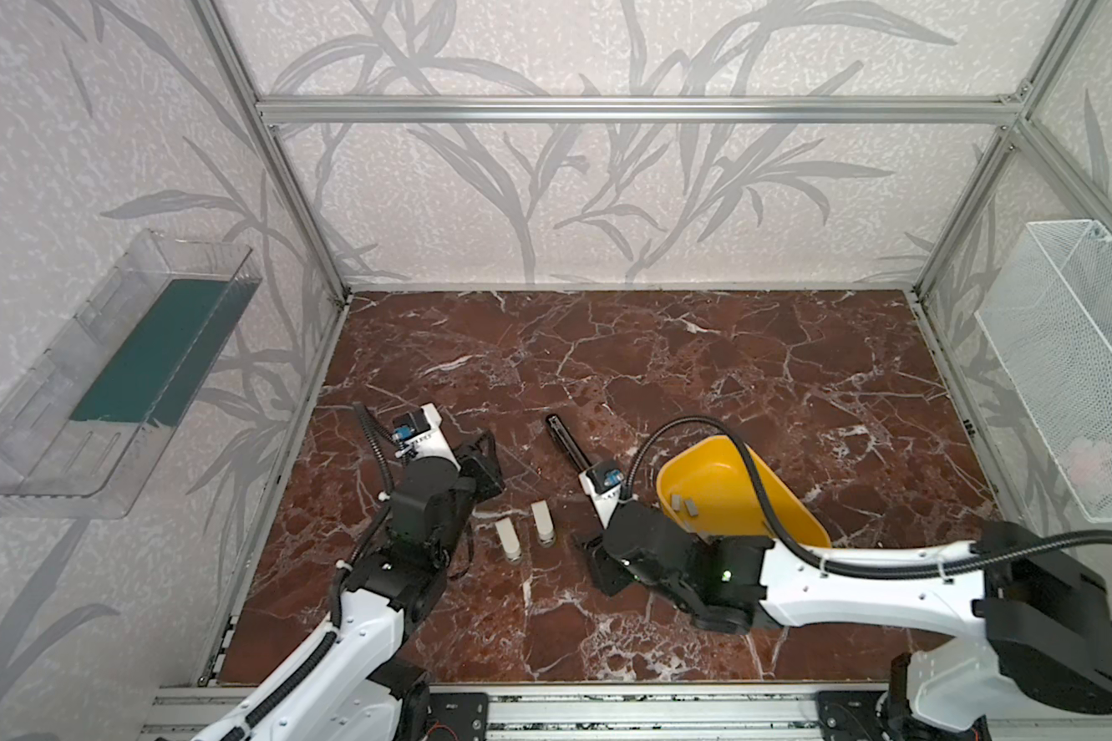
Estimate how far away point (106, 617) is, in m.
0.71
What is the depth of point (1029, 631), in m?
0.42
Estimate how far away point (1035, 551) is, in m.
0.44
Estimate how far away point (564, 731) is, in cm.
76.3
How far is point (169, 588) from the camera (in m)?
0.81
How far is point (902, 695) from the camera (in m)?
0.65
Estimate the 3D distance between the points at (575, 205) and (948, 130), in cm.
64.3
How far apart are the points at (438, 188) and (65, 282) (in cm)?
56.6
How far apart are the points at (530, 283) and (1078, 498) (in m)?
0.96
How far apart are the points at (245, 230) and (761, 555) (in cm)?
90.4
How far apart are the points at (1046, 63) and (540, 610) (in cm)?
107.2
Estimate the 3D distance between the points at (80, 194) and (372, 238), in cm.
52.8
